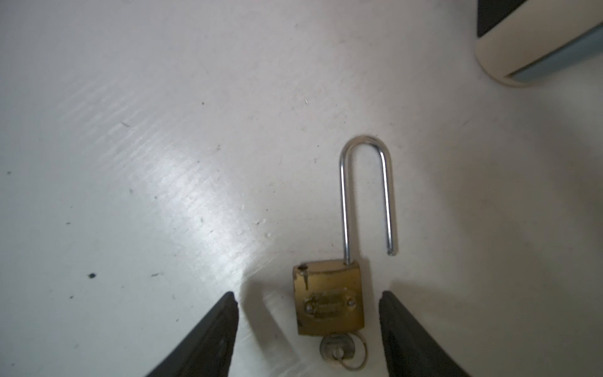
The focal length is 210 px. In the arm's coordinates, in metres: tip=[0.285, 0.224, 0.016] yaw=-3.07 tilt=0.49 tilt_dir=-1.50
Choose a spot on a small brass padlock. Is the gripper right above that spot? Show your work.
Small brass padlock: pixel (327, 283)
Where the gripper would land: (307, 303)
Offset right in the picture ≈ 0.009 m
Offset up in the picture ≈ 0.010 m
Picture right, in the arm's axes = (cos(yaw), sin(yaw)) = (cos(-3.07), sin(-3.07)) = (-0.997, -0.072)
Picture up, in the arm's axes = (-sin(yaw), cos(yaw)) = (0.072, -0.997)
Move = offset right × picture right + offset up × picture up = 0.009 × (-0.997, -0.072) + 0.010 × (0.072, -0.997) = (-0.008, -0.011) m
Target = tip + move = (0.285, 0.224) + (-0.008, -0.011) = (0.277, 0.213) m
Length of the move = √((-0.008)² + (-0.011)²) = 0.014 m
Lined up (within 0.02 m)? 0.014 < 0.02, so yes
